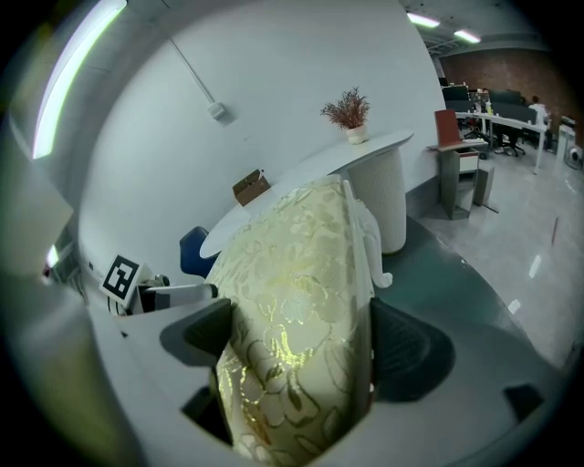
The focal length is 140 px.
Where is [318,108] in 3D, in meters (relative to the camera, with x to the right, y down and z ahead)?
(0.123, -0.806, 0.712)

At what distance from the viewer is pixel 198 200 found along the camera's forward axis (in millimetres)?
920

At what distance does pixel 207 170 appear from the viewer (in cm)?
81.9

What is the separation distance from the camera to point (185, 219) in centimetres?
97.7

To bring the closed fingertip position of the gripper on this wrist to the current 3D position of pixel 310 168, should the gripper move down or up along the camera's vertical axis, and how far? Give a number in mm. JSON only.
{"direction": "up", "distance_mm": 364}

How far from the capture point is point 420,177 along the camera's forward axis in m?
1.095

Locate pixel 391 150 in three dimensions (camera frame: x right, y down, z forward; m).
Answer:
(0.409, -0.360, 0.484)

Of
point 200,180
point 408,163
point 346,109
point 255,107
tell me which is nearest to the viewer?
point 346,109

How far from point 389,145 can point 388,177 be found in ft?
0.570

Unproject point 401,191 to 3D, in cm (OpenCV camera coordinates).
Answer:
(54.7, -21.1, 61.6)

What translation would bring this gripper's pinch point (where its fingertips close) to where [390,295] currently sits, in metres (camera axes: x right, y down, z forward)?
(0.559, 0.338, 0.594)

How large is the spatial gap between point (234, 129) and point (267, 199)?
1.941ft

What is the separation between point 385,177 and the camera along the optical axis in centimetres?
56.1

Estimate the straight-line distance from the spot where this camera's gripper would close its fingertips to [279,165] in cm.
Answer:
94.7

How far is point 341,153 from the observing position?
592mm

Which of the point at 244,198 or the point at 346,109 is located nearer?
the point at 346,109

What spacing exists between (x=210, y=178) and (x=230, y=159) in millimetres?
208

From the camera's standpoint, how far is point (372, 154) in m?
0.446

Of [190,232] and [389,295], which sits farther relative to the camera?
[190,232]

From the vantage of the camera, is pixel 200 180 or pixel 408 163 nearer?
pixel 200 180

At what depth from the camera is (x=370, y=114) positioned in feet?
2.483

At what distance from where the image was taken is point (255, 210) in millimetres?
581

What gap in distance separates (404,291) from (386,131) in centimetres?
93.7

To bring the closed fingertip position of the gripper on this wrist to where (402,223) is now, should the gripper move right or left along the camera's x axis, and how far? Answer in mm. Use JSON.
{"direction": "right", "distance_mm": 653}

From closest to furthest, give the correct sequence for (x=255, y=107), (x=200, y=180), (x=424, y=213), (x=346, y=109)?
(x=346, y=109), (x=255, y=107), (x=200, y=180), (x=424, y=213)

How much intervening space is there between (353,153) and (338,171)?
0.148 meters

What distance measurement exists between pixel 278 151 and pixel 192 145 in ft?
1.982
